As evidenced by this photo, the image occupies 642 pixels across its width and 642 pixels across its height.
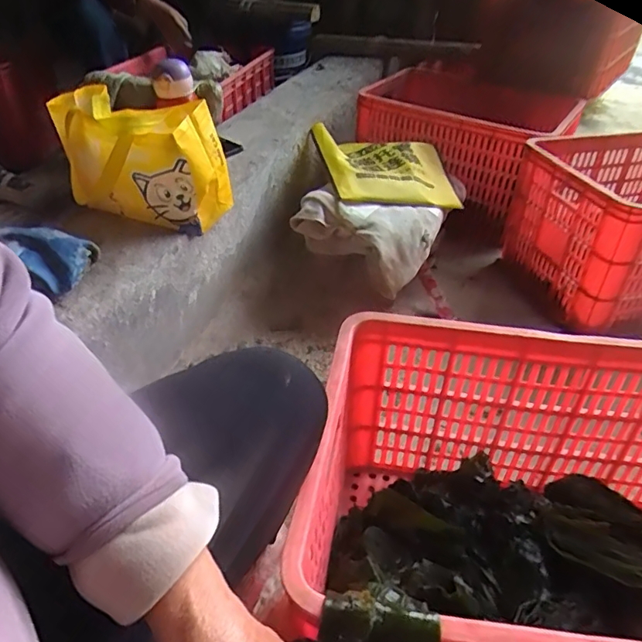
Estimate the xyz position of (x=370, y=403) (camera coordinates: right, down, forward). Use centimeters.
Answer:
(6.8, 11.4, 72.7)

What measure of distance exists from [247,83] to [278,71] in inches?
10.52

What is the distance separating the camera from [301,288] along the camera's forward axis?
1.102 metres

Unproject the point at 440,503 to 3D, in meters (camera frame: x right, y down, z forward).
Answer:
(0.162, 0.248, 0.712)

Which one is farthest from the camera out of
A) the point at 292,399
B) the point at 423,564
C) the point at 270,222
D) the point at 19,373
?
the point at 270,222

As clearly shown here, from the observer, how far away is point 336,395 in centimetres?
55.8

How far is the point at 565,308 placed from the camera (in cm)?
111.2

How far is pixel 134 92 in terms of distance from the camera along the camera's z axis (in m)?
1.246

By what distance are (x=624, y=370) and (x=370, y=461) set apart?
14.50 inches

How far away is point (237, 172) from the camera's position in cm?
106.2

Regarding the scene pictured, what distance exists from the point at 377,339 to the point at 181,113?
47.7 cm

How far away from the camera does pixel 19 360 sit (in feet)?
0.896

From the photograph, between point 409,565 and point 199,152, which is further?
point 199,152

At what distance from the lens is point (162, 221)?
0.877 m

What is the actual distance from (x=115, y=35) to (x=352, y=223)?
0.970 meters

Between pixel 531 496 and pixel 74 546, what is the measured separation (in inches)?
24.61

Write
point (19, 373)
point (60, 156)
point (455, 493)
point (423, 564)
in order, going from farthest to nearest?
point (60, 156)
point (455, 493)
point (423, 564)
point (19, 373)

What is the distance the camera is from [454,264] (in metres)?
1.305

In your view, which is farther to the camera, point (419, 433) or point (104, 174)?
point (104, 174)

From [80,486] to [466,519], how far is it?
556 millimetres

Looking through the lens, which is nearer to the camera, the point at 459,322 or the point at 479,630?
the point at 479,630

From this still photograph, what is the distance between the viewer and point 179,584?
0.882ft

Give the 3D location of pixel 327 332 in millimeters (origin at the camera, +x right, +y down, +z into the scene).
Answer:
(13, 23, 1058)
